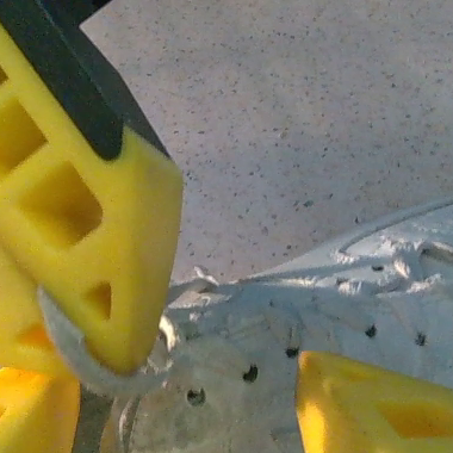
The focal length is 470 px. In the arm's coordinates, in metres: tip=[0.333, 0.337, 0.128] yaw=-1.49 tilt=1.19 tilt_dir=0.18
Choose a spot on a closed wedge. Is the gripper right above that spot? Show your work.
Closed wedge: at (109, 332)
Spot straight below the gripper: (186, 376)
Offset right in the picture ≈ -0.005 m
Offset up in the picture ≈ -0.004 m
Picture right, in the arm's axes = (cos(yaw), sin(yaw)) = (cos(-1.49), sin(-1.49)) = (0.081, -0.997)
Picture up, in the arm's axes = (-sin(yaw), cos(yaw)) = (0.997, 0.081)
Move = offset right × picture right + offset up × picture up = -0.005 × (0.081, -0.997) + (-0.004) × (0.997, 0.081) = (-0.004, 0.005) m
New position = tip + move = (0.333, 0.337) + (-0.004, 0.005) = (0.329, 0.342) m
Length of the move = √((-0.004)² + 0.005²) = 0.006 m
Lined up (within 0.02 m)? 0.006 < 0.02, so yes
